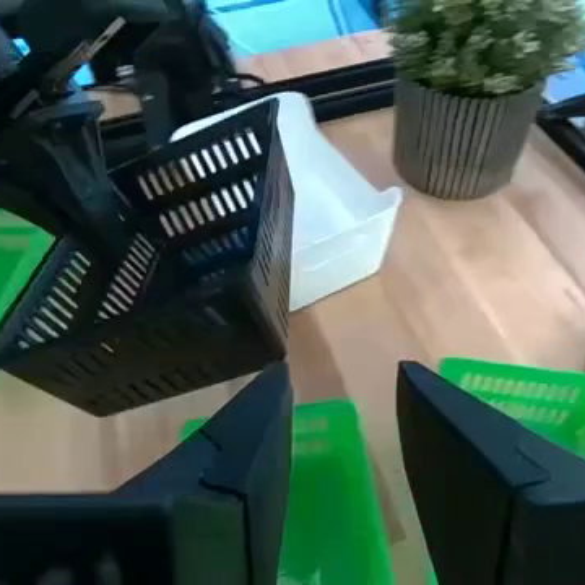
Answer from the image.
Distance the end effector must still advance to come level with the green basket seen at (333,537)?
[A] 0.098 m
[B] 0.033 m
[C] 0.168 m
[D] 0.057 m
C
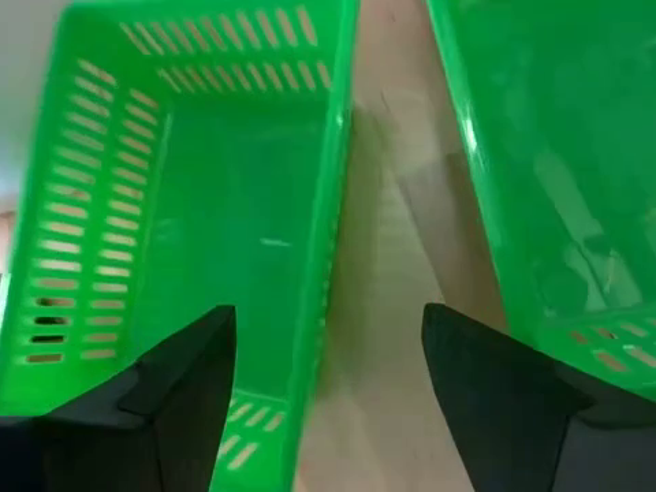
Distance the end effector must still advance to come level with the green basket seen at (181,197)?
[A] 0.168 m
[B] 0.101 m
B
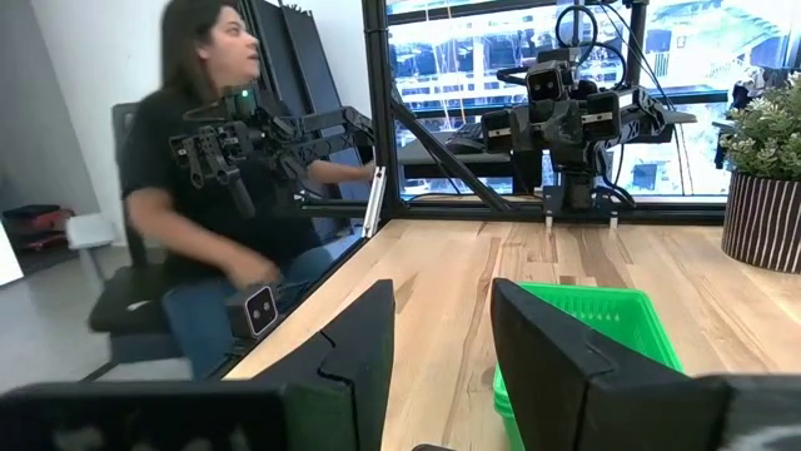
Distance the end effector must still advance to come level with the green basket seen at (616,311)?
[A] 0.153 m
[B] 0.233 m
B
